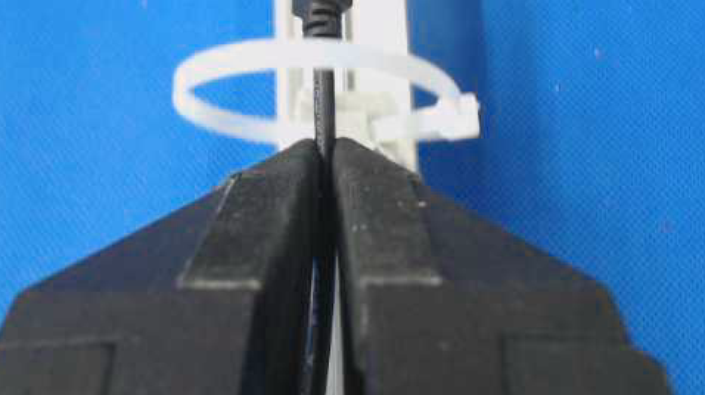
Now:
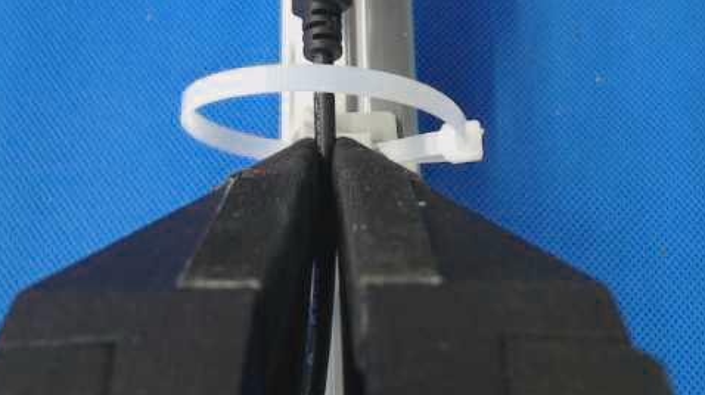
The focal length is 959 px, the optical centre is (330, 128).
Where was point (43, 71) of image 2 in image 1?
[40, 60]
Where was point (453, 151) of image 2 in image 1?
[450, 127]
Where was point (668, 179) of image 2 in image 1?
[669, 151]
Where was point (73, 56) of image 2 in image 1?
[69, 44]
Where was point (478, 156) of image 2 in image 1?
[475, 133]
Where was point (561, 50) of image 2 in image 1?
[558, 26]
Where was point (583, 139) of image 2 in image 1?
[582, 114]
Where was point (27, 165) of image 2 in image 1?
[26, 154]
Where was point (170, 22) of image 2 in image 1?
[166, 8]
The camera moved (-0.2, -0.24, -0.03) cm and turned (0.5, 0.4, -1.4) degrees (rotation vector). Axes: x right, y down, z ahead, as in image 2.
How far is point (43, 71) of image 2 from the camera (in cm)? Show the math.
Match in image 1: (40, 60)
Lens distortion: small
Corrected for the turn = (40, 60) rotated by (-0.5, -0.4, 1.4) degrees = (35, 61)
Shift in y = 61 − 71 = -10 px
Pixels from centre = 61 − 128 = -67 px
Depth = (focal length × move down − pixels from centre × move ahead) ÷ shift = (959 × (-0.24) − (-67) × (-0.03)) ÷ (-10) = (-230.16 − 2.01) ÷ (-10) = -232.17 ÷ (-10) = 23.2 cm
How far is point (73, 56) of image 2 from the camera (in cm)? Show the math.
Match in image 1: (69, 44)
Lens distortion: small
Corrected for the turn = (69, 44) rotated by (-0.5, -0.4, 1.4) degrees = (64, 46)
Shift in y = 46 − 56 = -10 px
Pixels from centre = 46 − 128 = -82 px
Depth = (focal length × move down − pixels from centre × move ahead) ÷ shift = (959 × (-0.24) − (-82) × (-0.03)) ÷ (-10) = (-230.16 − 2.46) ÷ (-10) = -232.62 ÷ (-10) = 23.3 cm
